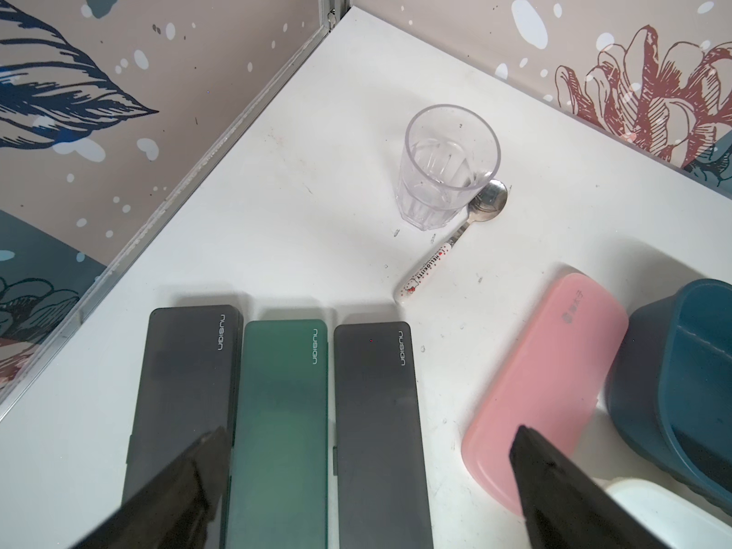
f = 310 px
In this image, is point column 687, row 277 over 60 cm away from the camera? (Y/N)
N
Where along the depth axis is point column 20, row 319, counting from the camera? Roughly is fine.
Looking through the camera, point column 20, row 319 is about 28 cm away.
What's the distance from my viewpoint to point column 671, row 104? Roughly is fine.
The image puts point column 671, row 104 at a depth of 38 cm.
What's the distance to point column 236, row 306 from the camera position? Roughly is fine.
The camera sees point column 236, row 306 at a depth of 29 cm.
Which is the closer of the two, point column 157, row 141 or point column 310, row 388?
Comparing point column 157, row 141 with point column 310, row 388, the nearer to the camera is point column 310, row 388.
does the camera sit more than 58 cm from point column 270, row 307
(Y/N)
N
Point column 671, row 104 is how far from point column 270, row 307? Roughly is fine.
The straight-line distance between point column 270, row 307 and point column 671, row 104 is 54 cm.
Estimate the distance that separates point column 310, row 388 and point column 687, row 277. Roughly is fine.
The distance from point column 310, row 388 to point column 687, row 277 is 43 cm.
